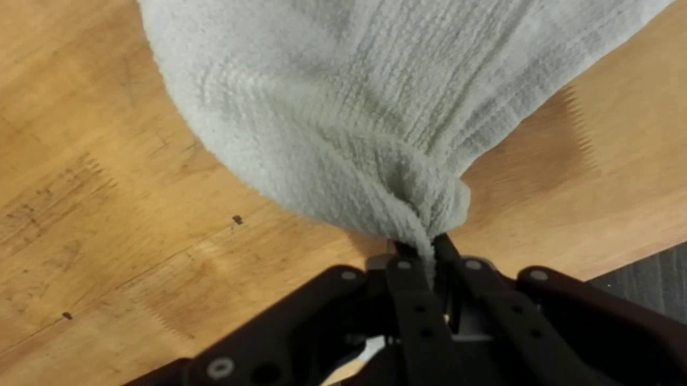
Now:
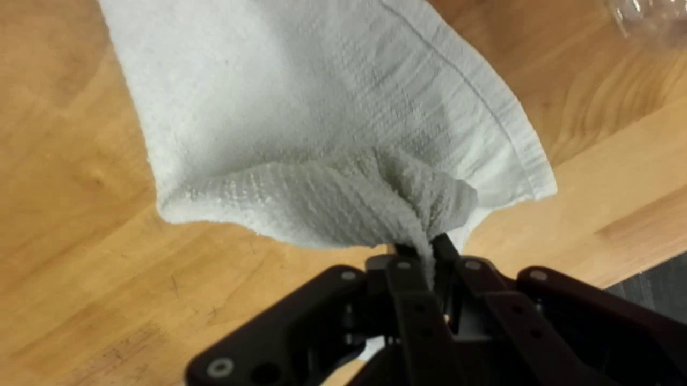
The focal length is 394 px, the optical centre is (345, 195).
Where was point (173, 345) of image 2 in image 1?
[123, 209]
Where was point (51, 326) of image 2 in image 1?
out of view
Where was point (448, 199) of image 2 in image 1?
moved
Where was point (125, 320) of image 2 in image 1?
[42, 147]
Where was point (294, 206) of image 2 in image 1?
moved
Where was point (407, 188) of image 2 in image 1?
moved
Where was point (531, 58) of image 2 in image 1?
out of view
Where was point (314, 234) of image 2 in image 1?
moved
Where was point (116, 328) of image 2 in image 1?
[27, 163]
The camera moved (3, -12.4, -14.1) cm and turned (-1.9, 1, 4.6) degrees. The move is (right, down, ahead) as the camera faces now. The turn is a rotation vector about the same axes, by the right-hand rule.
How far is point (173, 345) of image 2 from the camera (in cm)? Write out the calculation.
In image 1: (123, 209)
Lens distortion: small
Corrected for the turn = (123, 209) rotated by (1.9, -1, -4.6) degrees = (116, 214)
Parallax in y = 214 - 345 = -131 px
Pixels from centre = 214 - 195 = 19 px
Depth = (focal length * move down - pixels from centre * move ahead) / parallax = (394 * (-12.4) - 19 * (-14.1)) / (-131) = (-4885.6 - (-267.9)) / (-131) = -4617.7 / (-131) = 35.2 cm
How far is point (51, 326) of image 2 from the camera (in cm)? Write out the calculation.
In image 1: out of view, so can't triangulate
Estimated depth ~ 33.1 cm
